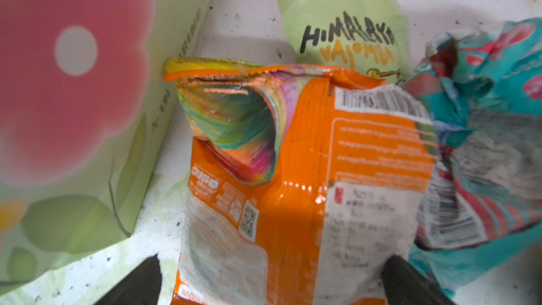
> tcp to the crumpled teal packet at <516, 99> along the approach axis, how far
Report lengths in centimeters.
About 3.2 cm along the axis.
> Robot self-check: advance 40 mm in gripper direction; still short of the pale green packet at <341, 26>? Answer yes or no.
yes
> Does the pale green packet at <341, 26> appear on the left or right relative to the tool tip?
right
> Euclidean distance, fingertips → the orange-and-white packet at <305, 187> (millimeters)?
It measures 43 mm.
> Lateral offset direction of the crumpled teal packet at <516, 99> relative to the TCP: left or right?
Easy: right.
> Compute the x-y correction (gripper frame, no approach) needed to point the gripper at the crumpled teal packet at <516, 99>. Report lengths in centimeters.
Go 10.6 cm to the right and 5.8 cm up.
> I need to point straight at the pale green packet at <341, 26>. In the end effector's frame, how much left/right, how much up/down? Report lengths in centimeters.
The sideways and vertical offset from the gripper's axis to the pale green packet at <341, 26> is 4.2 cm to the right and 8.3 cm up.
